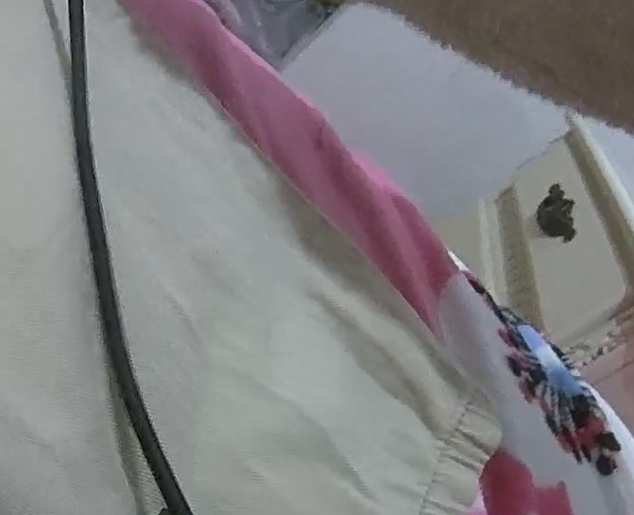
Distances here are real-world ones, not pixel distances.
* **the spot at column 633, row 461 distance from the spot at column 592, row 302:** 30.6 cm
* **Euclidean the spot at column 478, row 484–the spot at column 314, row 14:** 137.6 cm
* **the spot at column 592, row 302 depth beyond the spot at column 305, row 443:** 46.9 cm
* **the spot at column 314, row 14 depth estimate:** 148.4 cm
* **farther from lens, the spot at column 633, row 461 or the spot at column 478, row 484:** The spot at column 633, row 461
